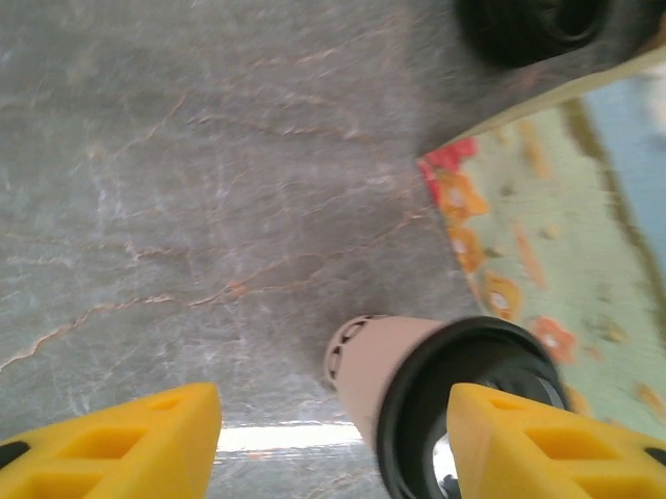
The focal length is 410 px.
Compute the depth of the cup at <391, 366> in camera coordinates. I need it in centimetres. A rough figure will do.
about 17 centimetres

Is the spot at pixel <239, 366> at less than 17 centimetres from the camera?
nope

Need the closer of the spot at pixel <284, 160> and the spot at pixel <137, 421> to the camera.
the spot at pixel <137, 421>

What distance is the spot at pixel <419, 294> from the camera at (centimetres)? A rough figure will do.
about 28 centimetres

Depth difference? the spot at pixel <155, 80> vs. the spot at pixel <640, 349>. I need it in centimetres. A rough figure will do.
about 3 centimetres

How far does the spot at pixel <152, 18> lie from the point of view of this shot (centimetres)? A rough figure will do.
about 23 centimetres

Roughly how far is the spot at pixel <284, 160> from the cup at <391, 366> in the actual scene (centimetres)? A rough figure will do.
about 14 centimetres

